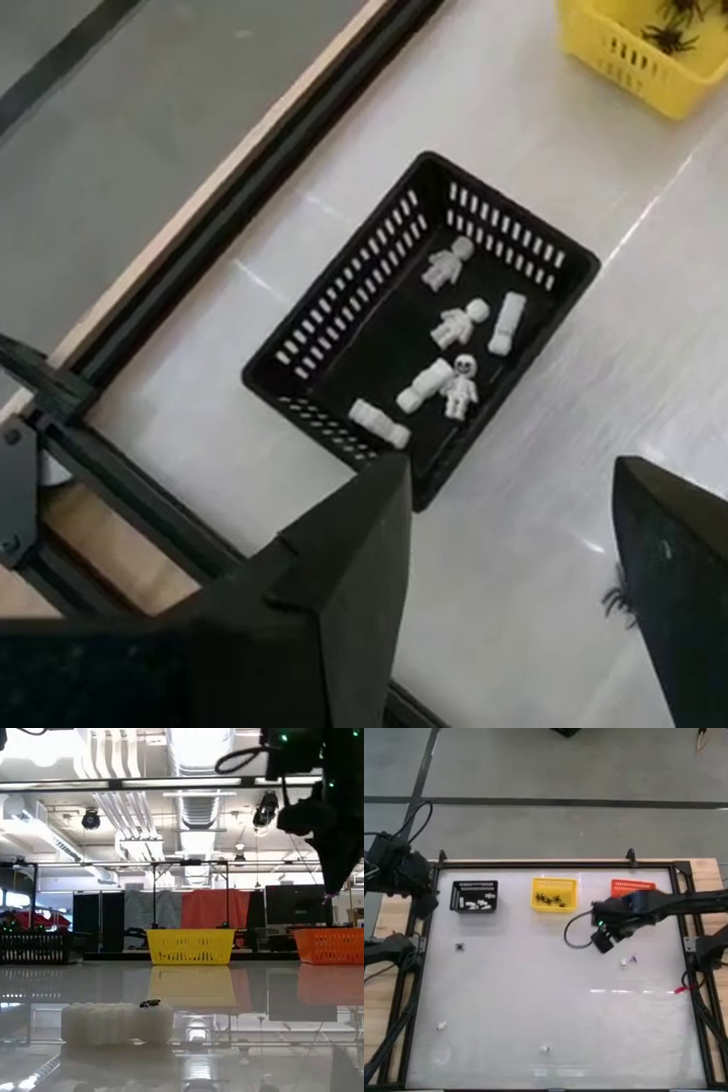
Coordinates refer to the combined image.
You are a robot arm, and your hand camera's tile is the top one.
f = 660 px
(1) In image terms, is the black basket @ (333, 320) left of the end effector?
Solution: Yes
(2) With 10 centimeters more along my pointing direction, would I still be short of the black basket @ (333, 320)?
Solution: Yes
